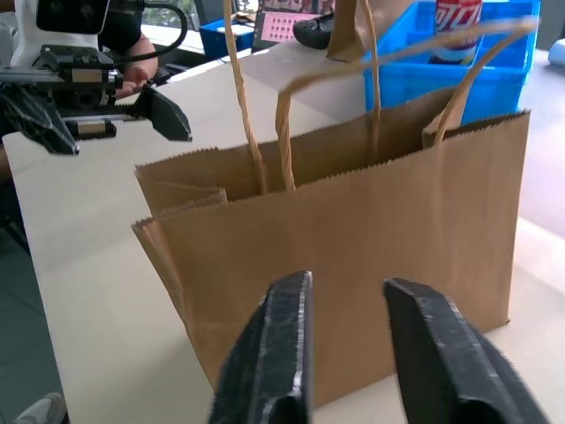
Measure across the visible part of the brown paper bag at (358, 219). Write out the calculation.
True size ≈ 20.5 cm
Opposite edges: (173, 302), (524, 146)
Size in pixels = √((524 − 173)² + (302 − 146)²) = 384 px
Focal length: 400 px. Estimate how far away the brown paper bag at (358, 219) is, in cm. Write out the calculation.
Depth = focal length × true size / size in pixels = 400 × 20.5 / 384 = 21.4 cm
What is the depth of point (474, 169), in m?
0.214
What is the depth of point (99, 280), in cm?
36.9
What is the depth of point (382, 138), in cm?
23.9
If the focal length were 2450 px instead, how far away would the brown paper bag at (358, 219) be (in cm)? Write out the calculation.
Depth = focal length × true size / size in pixels = 2450 × 20.5 / 384 = 130.8 cm
